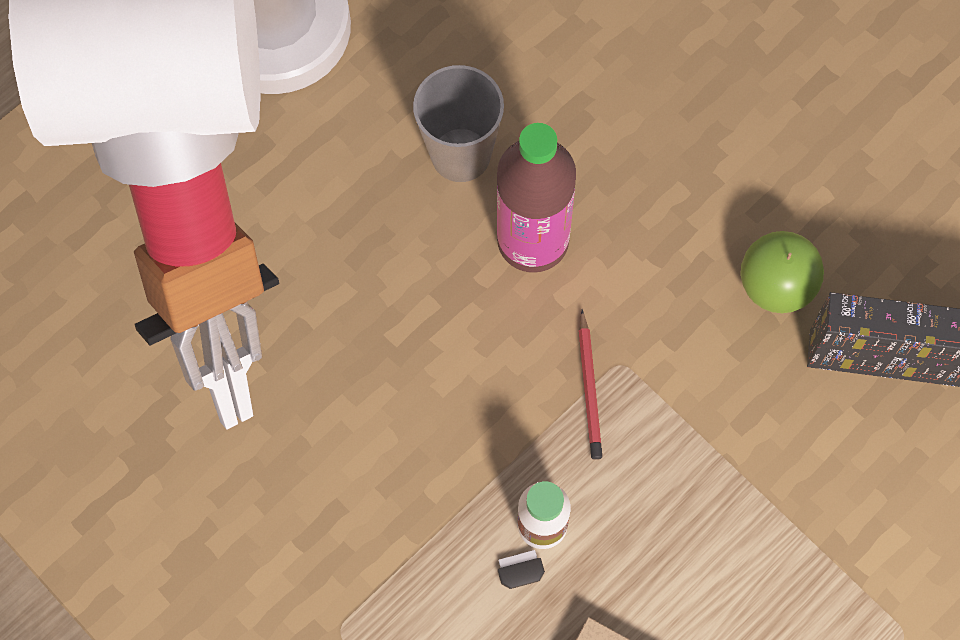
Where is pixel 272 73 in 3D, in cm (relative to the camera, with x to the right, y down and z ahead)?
(-19.1, -22.6, 155.8)

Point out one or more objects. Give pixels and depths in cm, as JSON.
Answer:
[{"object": "pencil", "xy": [590, 389], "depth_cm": 148.0}, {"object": "cup", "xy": [459, 119], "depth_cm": 155.7}]

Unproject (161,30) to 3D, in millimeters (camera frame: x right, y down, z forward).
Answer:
(-167, -152, 890)

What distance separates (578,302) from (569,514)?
21.8 centimetres

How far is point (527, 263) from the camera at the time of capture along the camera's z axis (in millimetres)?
1508

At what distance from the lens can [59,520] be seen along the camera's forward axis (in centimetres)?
145.6

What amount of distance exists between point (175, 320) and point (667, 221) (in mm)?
631

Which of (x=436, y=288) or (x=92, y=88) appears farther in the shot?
(x=436, y=288)

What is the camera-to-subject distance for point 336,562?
4.730 ft

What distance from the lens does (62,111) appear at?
0.908 metres

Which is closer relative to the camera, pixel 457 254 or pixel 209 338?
pixel 209 338

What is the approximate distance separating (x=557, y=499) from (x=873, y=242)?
401 millimetres

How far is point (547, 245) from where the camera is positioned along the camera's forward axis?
1.471 metres

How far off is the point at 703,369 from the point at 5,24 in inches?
63.13

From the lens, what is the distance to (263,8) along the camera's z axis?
4.905ft

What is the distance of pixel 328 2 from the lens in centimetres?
158.2

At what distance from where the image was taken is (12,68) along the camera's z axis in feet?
8.718
